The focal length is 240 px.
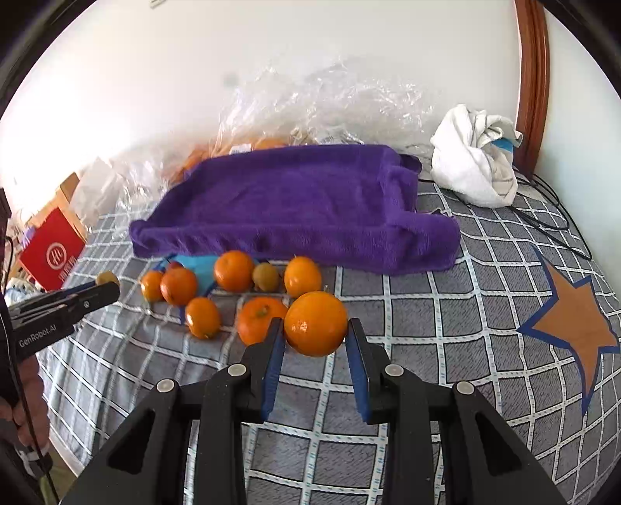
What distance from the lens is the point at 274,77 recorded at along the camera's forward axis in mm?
354

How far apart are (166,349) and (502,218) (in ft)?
1.355

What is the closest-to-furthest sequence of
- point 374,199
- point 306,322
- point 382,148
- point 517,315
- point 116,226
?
point 306,322
point 517,315
point 374,199
point 382,148
point 116,226

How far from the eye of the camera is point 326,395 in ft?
0.479

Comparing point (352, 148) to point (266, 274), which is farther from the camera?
point (352, 148)

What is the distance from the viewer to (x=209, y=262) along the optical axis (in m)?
0.250

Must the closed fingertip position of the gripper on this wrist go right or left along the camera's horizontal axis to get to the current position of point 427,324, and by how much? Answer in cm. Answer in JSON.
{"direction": "right", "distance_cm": 8.7}

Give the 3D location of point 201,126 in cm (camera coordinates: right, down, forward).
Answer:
(-27.2, -33.0, 45.4)

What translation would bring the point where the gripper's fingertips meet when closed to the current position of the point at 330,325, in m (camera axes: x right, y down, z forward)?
(0.005, -0.010, -0.027)

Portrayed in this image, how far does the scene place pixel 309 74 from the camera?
35.9cm

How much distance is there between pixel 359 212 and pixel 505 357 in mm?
211

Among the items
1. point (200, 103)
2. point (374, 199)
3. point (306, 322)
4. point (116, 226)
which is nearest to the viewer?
point (306, 322)

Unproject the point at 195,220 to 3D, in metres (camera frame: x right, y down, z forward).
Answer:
(-0.169, -0.062, 0.304)

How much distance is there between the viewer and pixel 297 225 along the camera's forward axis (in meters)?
0.214

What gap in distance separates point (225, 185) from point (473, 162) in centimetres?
36.4

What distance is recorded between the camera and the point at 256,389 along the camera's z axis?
0.223 feet

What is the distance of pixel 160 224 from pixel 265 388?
1.021ft

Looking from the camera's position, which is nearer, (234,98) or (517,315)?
(517,315)

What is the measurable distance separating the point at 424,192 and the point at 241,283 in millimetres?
248

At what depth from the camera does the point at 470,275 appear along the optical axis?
0.183 meters

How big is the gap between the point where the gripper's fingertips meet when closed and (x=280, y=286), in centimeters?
9.4

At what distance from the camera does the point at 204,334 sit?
0.177m

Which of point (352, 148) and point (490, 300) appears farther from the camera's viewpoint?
point (352, 148)

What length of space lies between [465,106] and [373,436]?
44.4 cm

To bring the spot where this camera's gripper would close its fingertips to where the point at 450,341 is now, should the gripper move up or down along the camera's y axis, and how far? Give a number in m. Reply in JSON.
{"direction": "down", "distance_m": 0.023}

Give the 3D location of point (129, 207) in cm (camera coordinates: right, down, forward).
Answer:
(-38.0, -11.7, 36.9)

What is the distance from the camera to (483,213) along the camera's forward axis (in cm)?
25.0
